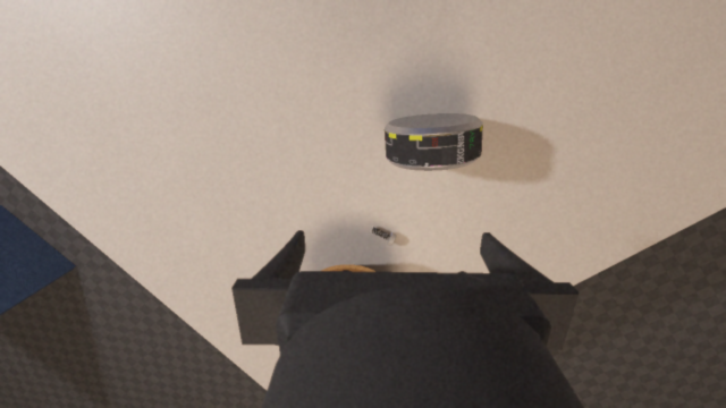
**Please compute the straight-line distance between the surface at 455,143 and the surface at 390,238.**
14.9 centimetres.

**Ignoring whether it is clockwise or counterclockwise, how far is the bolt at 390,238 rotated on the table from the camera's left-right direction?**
27°.

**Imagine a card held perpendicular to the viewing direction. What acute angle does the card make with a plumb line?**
67°.

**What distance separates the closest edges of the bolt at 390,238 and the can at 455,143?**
9.1 centimetres.

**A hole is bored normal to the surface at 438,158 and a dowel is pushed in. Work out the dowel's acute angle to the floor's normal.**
1°.

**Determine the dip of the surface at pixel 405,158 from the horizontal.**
36°.

